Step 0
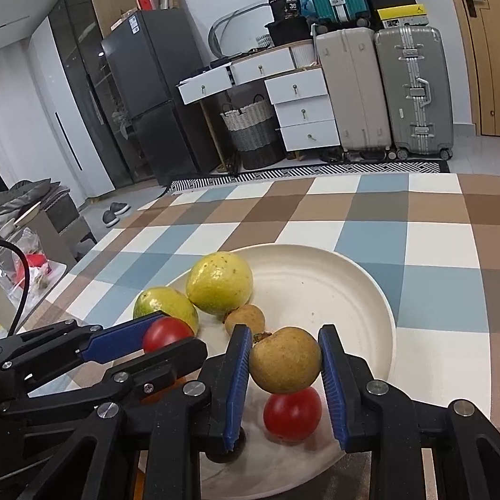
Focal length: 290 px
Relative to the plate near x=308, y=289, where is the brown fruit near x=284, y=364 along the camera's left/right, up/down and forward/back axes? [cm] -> 1.8 cm to the left, then 1.7 cm down, then 12.2 cm back
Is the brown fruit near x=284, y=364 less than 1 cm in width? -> No
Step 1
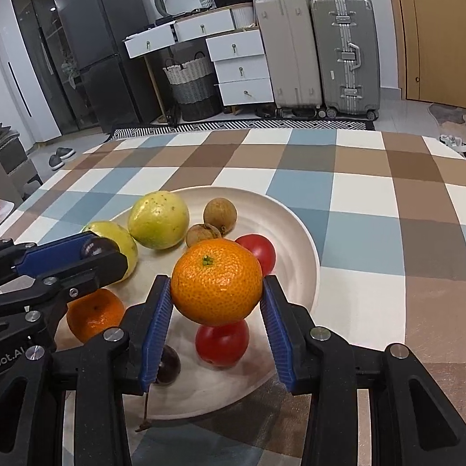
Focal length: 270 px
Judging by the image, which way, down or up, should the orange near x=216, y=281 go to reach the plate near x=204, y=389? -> Down
